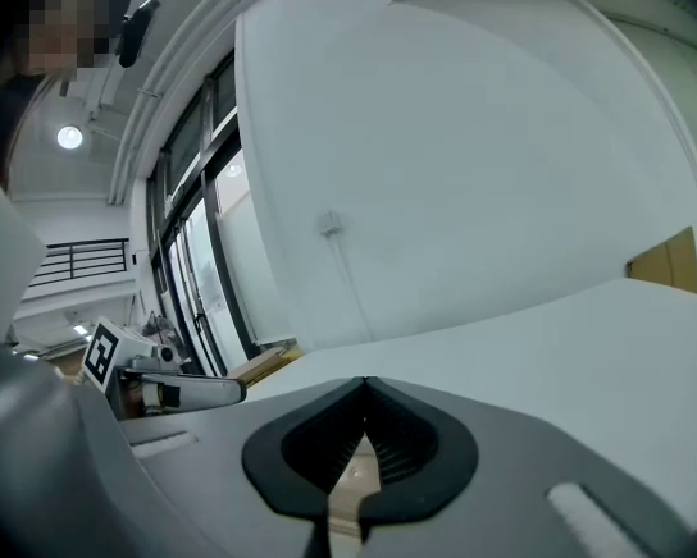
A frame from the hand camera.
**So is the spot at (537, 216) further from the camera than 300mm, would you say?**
Yes.

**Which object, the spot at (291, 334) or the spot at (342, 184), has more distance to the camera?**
spot at (291, 334)

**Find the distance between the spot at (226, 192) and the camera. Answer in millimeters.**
1622

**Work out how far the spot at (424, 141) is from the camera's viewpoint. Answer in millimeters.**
577

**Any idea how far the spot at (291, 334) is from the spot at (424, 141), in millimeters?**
1395

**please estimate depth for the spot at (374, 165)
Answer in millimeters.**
666

